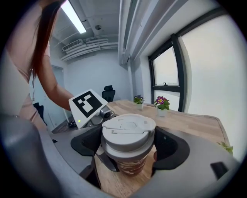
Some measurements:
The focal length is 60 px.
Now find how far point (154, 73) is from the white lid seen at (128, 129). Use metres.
Approximately 1.69 m

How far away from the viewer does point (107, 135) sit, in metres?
Approximately 0.07 m

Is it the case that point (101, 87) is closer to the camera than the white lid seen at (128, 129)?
No

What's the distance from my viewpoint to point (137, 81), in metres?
Approximately 1.98 m

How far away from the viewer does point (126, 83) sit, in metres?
Approximately 2.54 m

